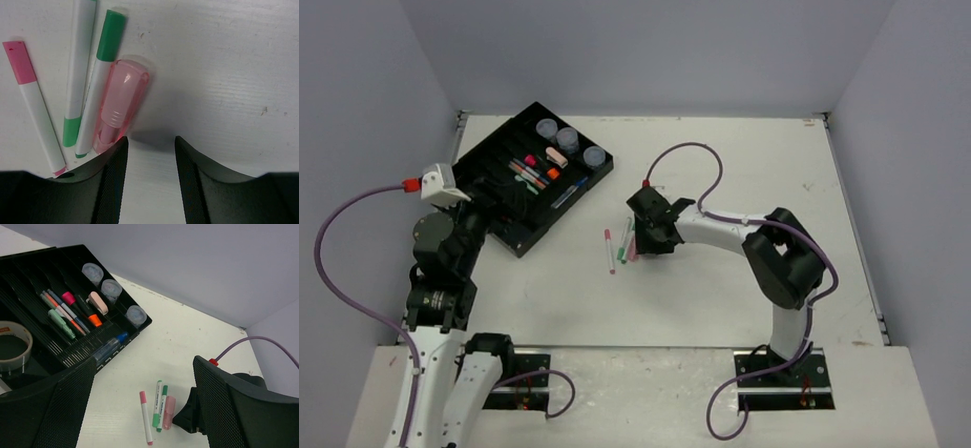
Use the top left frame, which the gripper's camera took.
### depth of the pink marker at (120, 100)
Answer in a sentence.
I'd estimate 13.1 cm.

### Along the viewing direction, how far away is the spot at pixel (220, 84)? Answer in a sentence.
Its depth is about 12.7 cm.

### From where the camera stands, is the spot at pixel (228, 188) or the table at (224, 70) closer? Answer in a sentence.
The spot at pixel (228, 188) is in front.

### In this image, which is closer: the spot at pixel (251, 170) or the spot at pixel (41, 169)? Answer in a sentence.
The spot at pixel (251, 170) is closer.

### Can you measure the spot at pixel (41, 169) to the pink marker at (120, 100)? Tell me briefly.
13.0 cm or so.

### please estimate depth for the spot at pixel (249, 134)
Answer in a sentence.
The spot at pixel (249, 134) sits about 14.1 cm away.

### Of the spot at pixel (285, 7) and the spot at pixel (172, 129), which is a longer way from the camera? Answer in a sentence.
It's the spot at pixel (172, 129).

